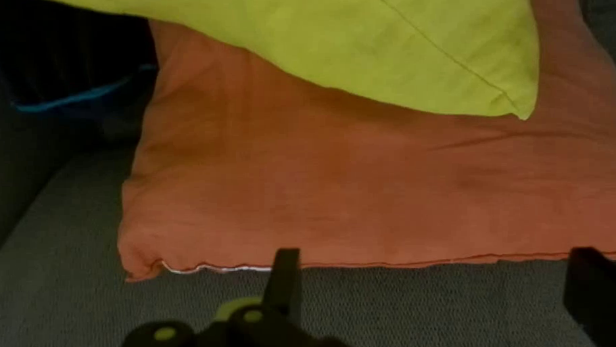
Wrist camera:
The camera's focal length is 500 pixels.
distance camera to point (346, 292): 0.366 m.
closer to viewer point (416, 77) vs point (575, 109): Point (416, 77).
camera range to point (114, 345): 0.382 m.
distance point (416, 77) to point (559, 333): 0.221 m.
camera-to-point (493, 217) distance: 0.300 m.
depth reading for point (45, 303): 0.418 m.
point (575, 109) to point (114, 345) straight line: 0.369 m.
